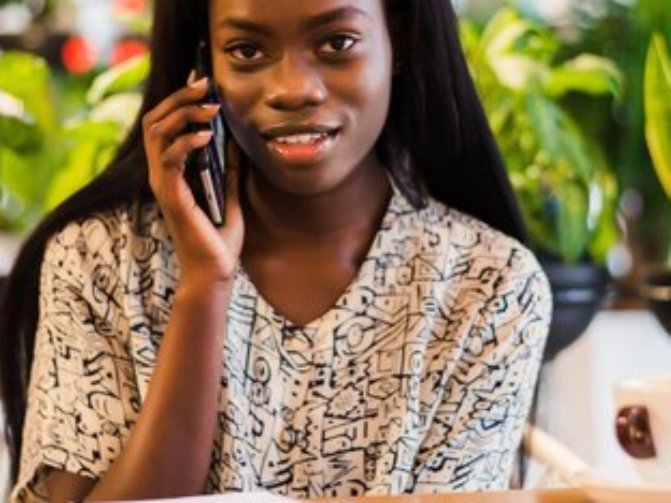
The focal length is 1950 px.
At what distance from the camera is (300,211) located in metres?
1.90

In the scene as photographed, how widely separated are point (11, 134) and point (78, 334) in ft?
2.92

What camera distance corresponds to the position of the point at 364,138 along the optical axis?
5.95 feet

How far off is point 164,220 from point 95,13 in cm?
500

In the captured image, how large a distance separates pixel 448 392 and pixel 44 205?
125cm

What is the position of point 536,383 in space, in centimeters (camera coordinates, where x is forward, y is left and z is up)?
(195, -20, -13)

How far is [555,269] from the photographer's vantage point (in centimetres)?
255

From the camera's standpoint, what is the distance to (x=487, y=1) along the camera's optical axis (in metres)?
6.64

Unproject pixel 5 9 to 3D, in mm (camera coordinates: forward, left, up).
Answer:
(5101, 860, 631)

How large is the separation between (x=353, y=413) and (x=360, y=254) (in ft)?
0.61

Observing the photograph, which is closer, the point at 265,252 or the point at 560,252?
the point at 265,252

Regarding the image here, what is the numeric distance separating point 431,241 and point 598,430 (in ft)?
6.42

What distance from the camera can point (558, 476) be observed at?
187cm

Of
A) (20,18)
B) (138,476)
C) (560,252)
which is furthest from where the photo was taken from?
(20,18)

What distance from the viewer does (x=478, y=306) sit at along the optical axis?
6.03 ft

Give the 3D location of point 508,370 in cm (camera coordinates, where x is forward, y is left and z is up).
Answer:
(181, -16, -11)

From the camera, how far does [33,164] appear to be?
9.37 feet

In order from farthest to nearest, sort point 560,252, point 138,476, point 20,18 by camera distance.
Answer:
1. point 20,18
2. point 560,252
3. point 138,476

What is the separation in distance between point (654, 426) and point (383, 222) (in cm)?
66

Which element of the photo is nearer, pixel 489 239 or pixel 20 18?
pixel 489 239

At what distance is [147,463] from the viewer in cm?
167

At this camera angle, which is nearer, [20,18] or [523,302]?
[523,302]

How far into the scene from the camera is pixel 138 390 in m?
1.78
